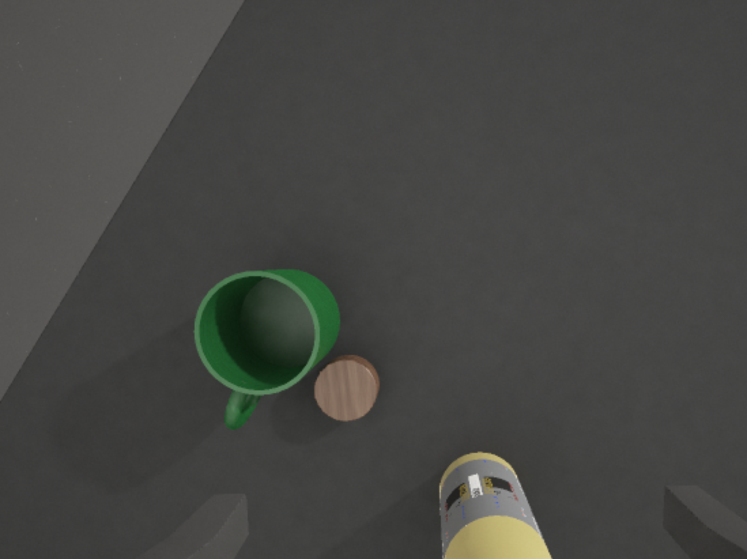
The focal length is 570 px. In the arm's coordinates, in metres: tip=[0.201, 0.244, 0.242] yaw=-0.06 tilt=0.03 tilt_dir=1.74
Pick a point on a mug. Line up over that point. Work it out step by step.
Mug: at (264, 333)
Going straight down, the gripper lands at: (435, 338)
Offset right in the picture ≈ -0.128 m
Offset up in the picture ≈ 0.004 m
Picture right, in the arm's axes = (cos(yaw), sin(yaw)) = (cos(-0.06), sin(-0.06)) = (0.998, -0.060)
Picture up, in the arm's axes = (-sin(yaw), cos(yaw)) = (0.060, 0.998)
Move = offset right × picture right + offset up × picture up = -0.128 × (0.998, -0.060) + 0.004 × (0.060, 0.998) = (-0.128, 0.012) m
Target = tip + move = (0.201, 0.244) + (-0.128, 0.012) = (0.073, 0.256) m
Length of the move = √((-0.128)² + 0.012²) = 0.129 m
Lined up before the move (within 0.02 m)? 0.129 ≥ 0.02, so no
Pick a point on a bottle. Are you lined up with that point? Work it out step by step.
Bottle: at (494, 555)
Going straight down, the gripper lands at: (435, 338)
Offset right in the picture ≈ 0.028 m
Offset up in the picture ≈ -0.098 m
Picture right, in the arm's axes = (cos(yaw), sin(yaw)) = (cos(-0.06), sin(-0.06)) = (0.998, -0.060)
Picture up, in the arm's axes = (-sin(yaw), cos(yaw)) = (0.060, 0.998)
Move = offset right × picture right + offset up × picture up = 0.028 × (0.998, -0.060) + (-0.098) × (0.060, 0.998) = (0.022, -0.099) m
Target = tip + move = (0.201, 0.244) + (0.022, -0.099) = (0.223, 0.145) m
Length of the move = √(0.022² + (-0.099)²) = 0.101 m
Lined up (within 0.02 m)? 0.101 ≥ 0.02, so no
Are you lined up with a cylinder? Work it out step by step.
Cylinder: at (347, 388)
Going straight down, the gripper lands at: (435, 338)
Offset right in the picture ≈ -0.065 m
Offset up in the picture ≈ -0.033 m
Picture right, in the arm's axes = (cos(yaw), sin(yaw)) = (cos(-0.06), sin(-0.06)) = (0.998, -0.060)
Picture up, in the arm's axes = (-sin(yaw), cos(yaw)) = (0.060, 0.998)
Move = offset right × picture right + offset up × picture up = -0.065 × (0.998, -0.060) + (-0.033) × (0.060, 0.998) = (-0.067, -0.029) m
Target = tip + move = (0.201, 0.244) + (-0.067, -0.029) = (0.134, 0.215) m
Length of the move = √((-0.067)² + (-0.029)²) = 0.073 m
Lined up (within 0.02 m)? 0.073 ≥ 0.02, so no
